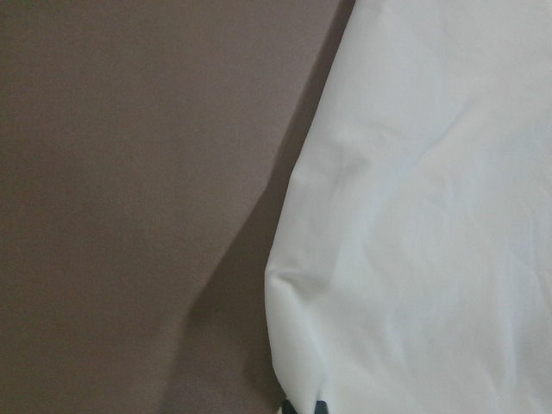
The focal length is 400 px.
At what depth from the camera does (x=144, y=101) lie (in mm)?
169

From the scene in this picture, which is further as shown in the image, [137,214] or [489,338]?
[489,338]

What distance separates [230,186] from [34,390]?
0.107 metres

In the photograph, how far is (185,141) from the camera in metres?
0.175

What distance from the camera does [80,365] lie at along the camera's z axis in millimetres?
149

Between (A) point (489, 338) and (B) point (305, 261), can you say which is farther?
(A) point (489, 338)

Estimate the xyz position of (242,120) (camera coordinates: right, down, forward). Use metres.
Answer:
(-0.016, -0.041, 0.187)

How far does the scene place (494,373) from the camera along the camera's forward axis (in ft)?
0.780

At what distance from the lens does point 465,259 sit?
0.763ft

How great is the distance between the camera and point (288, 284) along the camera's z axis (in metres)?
0.171

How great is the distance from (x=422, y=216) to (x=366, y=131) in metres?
0.056

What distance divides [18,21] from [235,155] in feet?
0.322

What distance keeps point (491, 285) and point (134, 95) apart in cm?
22.5

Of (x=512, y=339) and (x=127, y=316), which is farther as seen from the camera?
(x=512, y=339)

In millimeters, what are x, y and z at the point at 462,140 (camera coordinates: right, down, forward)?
(112, -41, 240)

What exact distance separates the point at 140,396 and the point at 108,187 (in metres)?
0.083

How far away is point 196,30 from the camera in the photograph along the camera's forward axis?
18.2cm

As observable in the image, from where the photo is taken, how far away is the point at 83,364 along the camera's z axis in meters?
0.150

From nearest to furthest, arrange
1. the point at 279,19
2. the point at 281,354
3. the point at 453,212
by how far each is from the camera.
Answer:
the point at 281,354
the point at 279,19
the point at 453,212

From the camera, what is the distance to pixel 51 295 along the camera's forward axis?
14.8 centimetres

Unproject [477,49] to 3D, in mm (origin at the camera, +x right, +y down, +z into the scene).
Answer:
(128, -102, 254)

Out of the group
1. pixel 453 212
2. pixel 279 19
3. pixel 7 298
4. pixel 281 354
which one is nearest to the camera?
pixel 7 298
